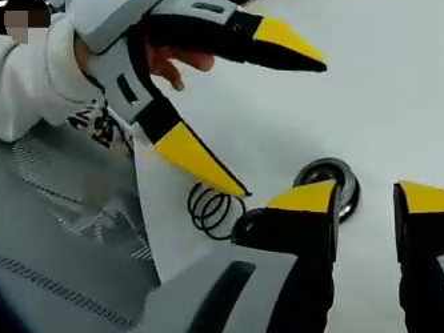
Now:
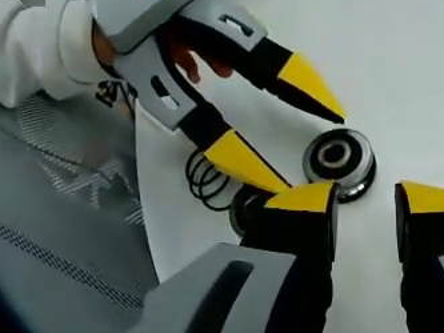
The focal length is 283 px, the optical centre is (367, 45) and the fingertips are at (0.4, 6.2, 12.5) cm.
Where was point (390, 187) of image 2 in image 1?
[385, 193]
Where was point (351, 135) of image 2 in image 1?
[335, 164]
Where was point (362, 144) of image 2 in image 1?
[345, 172]
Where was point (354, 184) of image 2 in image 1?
[341, 206]
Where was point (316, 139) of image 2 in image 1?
[304, 168]
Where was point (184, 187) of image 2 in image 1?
[187, 221]
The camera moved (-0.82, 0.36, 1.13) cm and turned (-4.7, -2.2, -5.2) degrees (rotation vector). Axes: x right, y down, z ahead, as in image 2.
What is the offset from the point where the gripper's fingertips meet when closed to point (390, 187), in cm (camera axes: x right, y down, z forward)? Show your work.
In image 1: (385, 193)
Lens distortion: too large to triangulate
Depth ≈ 14.6 cm
Right of the camera ≈ 1.3 cm
Down from the camera ≈ 8.1 cm
Offset = (right, down, depth) - fingertips = (1.3, 8.1, 14.6) - (0.4, 6.2, 12.5) = (0.9, 1.9, 2.1) cm
Between the fingers? no
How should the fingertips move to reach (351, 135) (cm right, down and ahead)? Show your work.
In image 1: (335, 164)
Lens distortion: too large to triangulate
Depth ≈ 15.9 cm
Right of the camera ≈ -1.0 cm
Down from the camera ≈ 5.3 cm
Offset = (right, down, depth) - fingertips = (-1.0, 5.3, 15.9) - (0.4, 6.2, 12.5) = (-1.4, -0.9, 3.4) cm
Between the fingers? no
